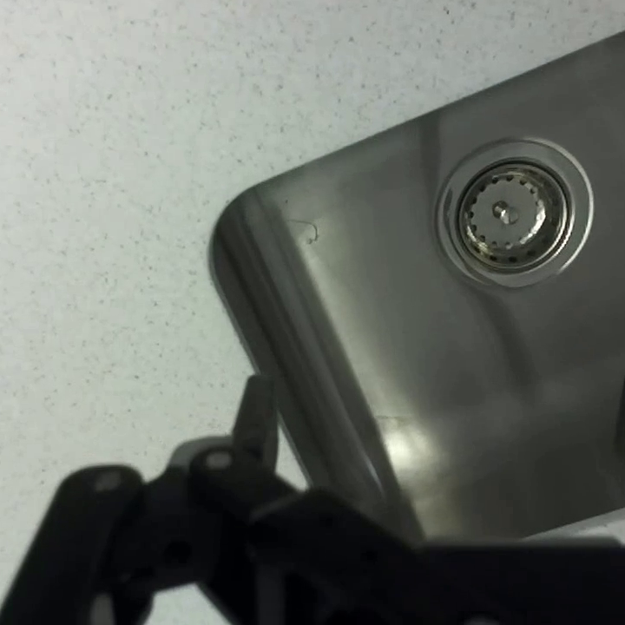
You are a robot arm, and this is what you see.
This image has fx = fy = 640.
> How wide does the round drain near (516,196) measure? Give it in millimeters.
About 116 mm.
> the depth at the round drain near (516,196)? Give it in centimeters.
About 49.5 cm.
